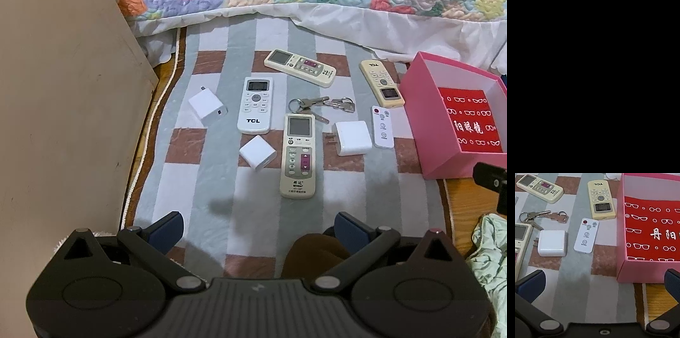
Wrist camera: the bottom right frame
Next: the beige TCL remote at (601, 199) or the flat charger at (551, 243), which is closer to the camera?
The flat charger

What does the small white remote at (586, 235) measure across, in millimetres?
Roughly 40 mm

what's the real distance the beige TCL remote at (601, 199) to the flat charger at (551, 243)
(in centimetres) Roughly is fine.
Roughly 16 cm

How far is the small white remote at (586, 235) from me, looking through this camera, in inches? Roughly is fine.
Roughly 16 in

